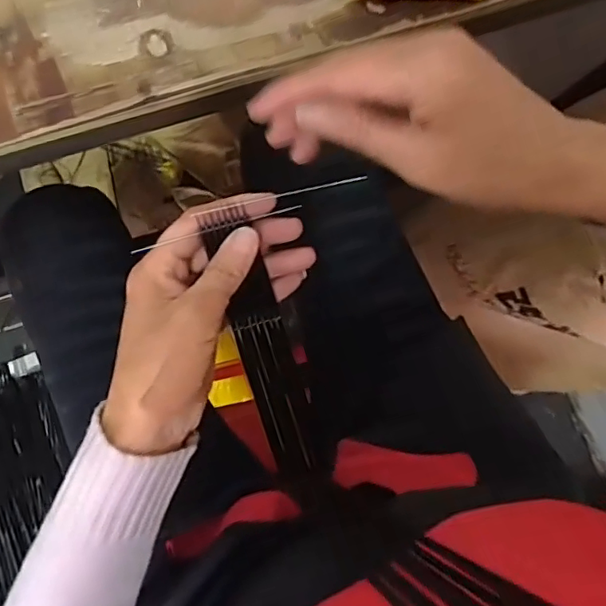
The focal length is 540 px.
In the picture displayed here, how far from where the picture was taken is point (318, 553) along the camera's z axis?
1.357 ft

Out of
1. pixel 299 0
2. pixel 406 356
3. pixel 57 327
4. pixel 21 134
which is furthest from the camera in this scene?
pixel 406 356

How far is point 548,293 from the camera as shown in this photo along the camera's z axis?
687 millimetres

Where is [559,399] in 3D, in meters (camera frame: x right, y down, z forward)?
(0.468, 0.169, 1.174)

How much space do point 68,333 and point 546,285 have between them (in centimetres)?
53.3

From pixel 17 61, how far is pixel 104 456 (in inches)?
11.12

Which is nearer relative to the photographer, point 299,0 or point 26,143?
point 26,143

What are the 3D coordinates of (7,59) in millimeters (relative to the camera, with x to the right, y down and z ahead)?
(-214, -177, 341)

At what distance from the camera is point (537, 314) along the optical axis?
2.398ft

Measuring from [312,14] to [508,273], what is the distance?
44.9 centimetres

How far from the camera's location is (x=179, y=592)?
426mm

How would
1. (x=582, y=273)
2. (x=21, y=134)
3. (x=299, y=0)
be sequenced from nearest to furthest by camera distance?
(x=21, y=134) → (x=299, y=0) → (x=582, y=273)

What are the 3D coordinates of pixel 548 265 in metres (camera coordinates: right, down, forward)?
(0.264, -0.049, 0.666)

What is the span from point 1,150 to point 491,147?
31.0 centimetres

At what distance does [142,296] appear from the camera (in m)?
0.289

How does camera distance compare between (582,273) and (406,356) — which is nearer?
(406,356)

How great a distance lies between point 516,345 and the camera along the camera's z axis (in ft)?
3.818

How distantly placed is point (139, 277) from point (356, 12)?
10.12 inches

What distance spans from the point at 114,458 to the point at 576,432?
42.96 inches

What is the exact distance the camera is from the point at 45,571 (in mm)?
281

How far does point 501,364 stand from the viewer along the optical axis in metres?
1.232

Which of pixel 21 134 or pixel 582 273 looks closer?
pixel 21 134

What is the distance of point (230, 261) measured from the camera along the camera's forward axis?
29.5 centimetres
